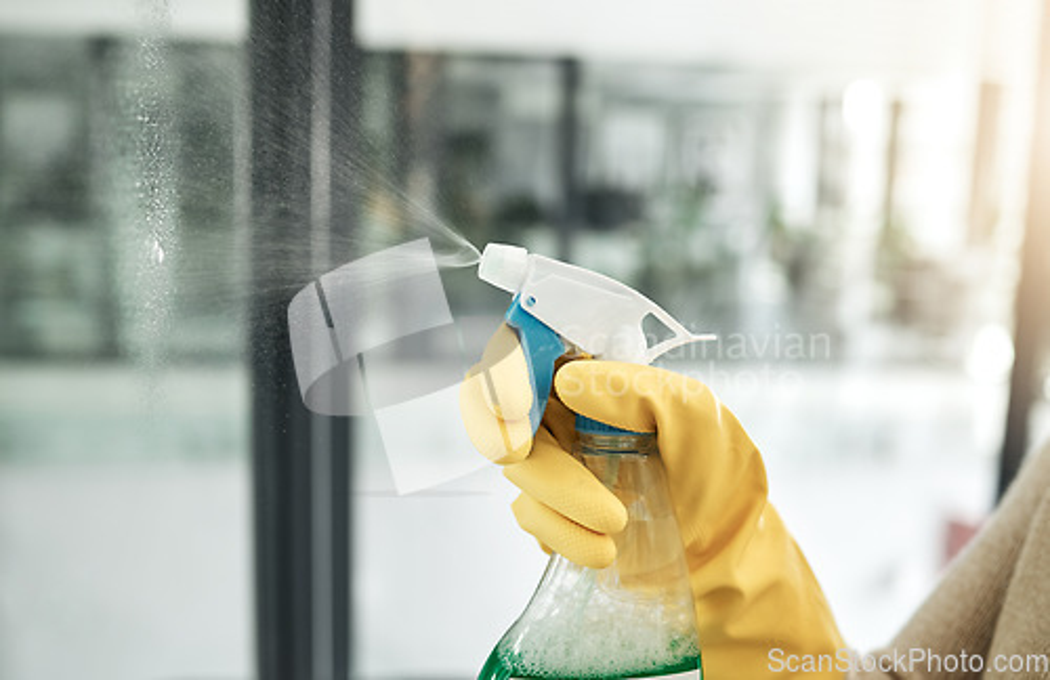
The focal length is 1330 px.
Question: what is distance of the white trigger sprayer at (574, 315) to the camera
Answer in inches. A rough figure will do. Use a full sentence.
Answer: The estimated depth of the white trigger sprayer at (574, 315) from the camera is 20 in.

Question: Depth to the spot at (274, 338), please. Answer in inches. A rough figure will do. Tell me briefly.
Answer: The camera depth at the spot at (274, 338) is 21 in.

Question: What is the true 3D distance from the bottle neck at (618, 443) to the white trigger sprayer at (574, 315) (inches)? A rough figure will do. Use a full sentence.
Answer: A string stretched from the bottle neck at (618, 443) to the white trigger sprayer at (574, 315) would measure 2 in.

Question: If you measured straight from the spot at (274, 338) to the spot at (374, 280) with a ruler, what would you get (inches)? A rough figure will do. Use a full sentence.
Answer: The spot at (374, 280) lies at a distance from the spot at (274, 338) of about 2 in.

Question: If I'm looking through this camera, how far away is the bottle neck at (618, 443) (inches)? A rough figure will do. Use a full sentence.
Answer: Along the camera's viewing axis, the bottle neck at (618, 443) is 20 in out.

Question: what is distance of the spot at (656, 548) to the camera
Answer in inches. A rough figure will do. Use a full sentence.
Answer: The distance between the lens and the spot at (656, 548) is 21 in.

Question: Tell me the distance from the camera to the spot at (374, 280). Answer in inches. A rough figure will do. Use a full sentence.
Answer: From the viewpoint of this photo, the spot at (374, 280) is 21 in away.

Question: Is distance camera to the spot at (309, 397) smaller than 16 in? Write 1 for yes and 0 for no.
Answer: 0

